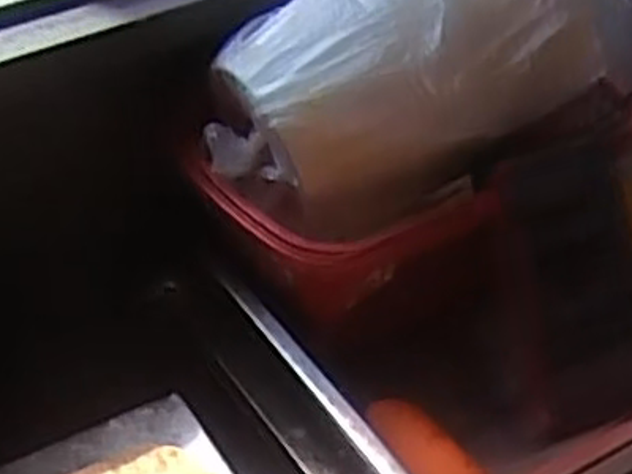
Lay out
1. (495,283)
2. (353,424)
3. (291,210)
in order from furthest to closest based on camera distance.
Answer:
(495,283) → (291,210) → (353,424)

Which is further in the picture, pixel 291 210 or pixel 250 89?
pixel 291 210

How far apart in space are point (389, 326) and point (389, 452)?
14.9 centimetres

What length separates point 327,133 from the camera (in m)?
0.56

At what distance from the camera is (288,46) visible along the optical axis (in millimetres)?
561

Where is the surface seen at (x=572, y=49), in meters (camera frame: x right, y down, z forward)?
(0.145, -0.106, 0.605)

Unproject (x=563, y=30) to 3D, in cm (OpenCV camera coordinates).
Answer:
(13.7, -11.5, 59.3)

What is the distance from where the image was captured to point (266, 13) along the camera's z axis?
592mm

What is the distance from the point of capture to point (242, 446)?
604mm

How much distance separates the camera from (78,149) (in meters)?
0.59

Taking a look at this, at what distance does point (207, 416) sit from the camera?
61.8 centimetres

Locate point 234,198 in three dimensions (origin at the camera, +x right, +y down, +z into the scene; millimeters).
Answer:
(-46, -22, 580)

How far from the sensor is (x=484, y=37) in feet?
1.88

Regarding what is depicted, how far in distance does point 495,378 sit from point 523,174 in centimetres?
18.3

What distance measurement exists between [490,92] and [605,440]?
0.21 meters

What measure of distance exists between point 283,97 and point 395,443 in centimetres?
19.5

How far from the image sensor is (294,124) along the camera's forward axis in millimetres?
557

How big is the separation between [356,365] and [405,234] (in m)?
0.13

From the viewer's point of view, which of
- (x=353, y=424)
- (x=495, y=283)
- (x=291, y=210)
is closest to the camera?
(x=353, y=424)

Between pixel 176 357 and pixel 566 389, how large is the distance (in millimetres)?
295

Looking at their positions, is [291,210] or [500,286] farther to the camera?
[500,286]

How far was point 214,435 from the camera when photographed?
61.2 cm
